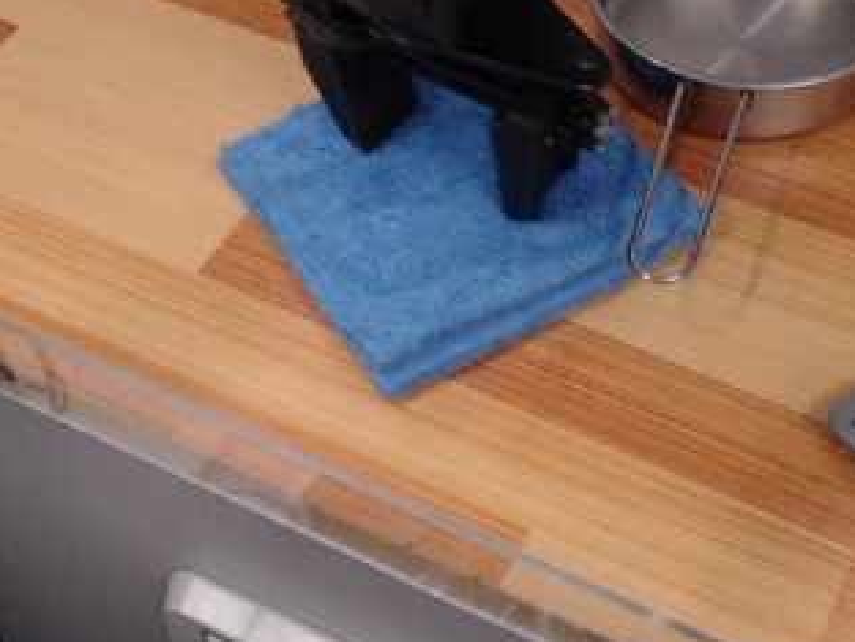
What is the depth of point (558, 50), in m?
0.413
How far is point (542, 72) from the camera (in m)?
0.410
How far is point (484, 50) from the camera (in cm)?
41.6
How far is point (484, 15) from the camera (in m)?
0.421
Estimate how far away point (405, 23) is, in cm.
41.9
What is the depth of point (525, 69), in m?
0.411
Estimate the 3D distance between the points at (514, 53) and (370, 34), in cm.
5.1
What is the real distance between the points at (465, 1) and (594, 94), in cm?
3.9
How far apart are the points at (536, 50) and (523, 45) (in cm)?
0.4
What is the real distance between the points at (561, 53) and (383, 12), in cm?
4.7
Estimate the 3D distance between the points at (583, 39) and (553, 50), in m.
0.008
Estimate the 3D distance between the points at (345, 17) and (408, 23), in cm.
3.7
